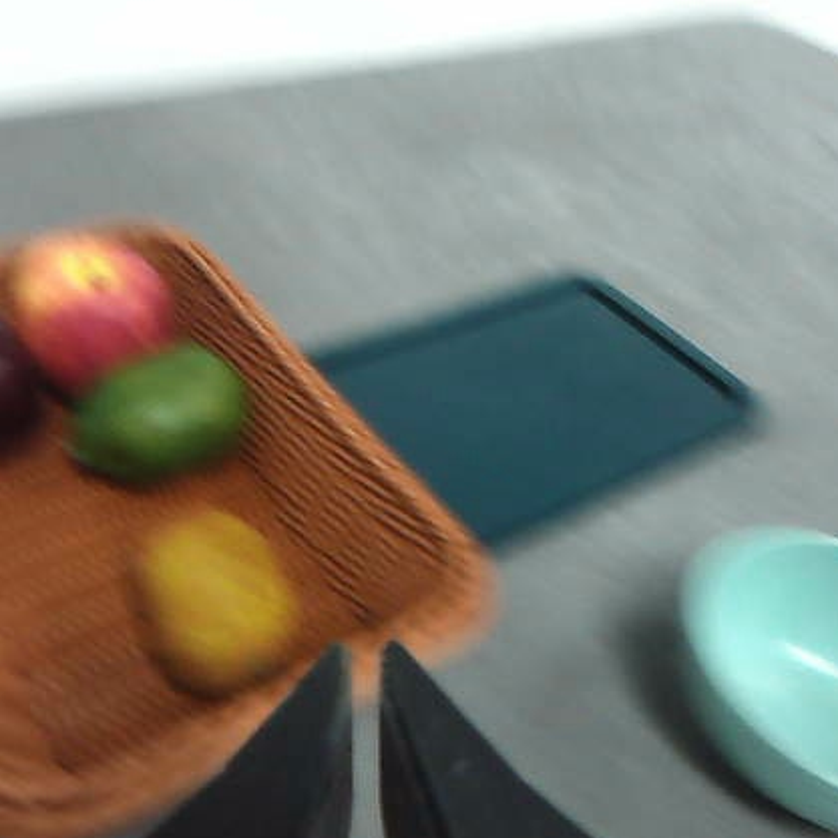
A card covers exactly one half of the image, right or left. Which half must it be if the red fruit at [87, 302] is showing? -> Right.
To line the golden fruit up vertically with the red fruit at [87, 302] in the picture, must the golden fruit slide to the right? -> No.
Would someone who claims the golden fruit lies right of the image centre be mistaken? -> Yes.
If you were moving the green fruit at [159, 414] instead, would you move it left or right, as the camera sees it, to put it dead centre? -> Right.
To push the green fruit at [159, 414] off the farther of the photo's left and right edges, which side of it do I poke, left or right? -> Left.
